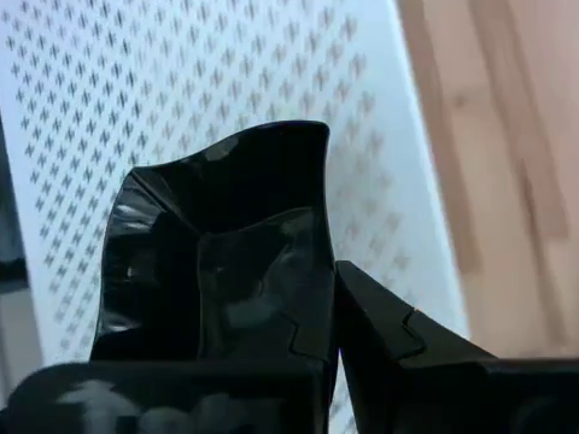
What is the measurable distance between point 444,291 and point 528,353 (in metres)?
0.180

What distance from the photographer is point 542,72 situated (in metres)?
0.258

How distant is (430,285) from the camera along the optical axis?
14.9 cm

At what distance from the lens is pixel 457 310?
14.5 cm

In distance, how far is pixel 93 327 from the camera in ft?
0.705

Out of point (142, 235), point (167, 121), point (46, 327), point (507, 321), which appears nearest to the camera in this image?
point (142, 235)

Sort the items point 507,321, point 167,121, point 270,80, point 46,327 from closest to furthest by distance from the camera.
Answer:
1. point 270,80
2. point 167,121
3. point 46,327
4. point 507,321

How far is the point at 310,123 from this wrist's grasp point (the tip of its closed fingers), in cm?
6.3

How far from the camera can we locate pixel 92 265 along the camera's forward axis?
0.706 feet

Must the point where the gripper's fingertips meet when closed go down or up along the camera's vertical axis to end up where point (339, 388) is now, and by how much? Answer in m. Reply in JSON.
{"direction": "down", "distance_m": 0.055}

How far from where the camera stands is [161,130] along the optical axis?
19.5 cm

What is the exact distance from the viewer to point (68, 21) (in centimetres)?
21.4

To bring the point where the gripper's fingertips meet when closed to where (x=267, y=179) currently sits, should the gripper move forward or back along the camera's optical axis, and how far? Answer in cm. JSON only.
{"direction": "forward", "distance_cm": 3.3}

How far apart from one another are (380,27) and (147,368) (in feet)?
0.503

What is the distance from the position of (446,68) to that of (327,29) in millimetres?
162

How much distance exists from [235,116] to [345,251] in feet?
0.256

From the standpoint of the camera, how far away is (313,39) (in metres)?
0.162

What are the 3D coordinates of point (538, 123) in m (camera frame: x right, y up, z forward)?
(0.172, 0.064, 0.261)

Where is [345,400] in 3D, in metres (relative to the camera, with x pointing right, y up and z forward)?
(0.024, -0.079, 0.166)

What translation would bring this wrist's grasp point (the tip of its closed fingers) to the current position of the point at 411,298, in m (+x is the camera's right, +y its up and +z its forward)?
(0.033, -0.014, 0.043)

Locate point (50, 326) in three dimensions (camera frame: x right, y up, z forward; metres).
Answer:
(-0.137, -0.063, 0.228)

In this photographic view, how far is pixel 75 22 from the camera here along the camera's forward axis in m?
0.213

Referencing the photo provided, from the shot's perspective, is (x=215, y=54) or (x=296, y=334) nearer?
(x=296, y=334)

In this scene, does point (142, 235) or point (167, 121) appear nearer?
point (142, 235)

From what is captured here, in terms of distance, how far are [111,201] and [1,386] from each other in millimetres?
1954

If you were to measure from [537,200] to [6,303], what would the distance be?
1.926 meters
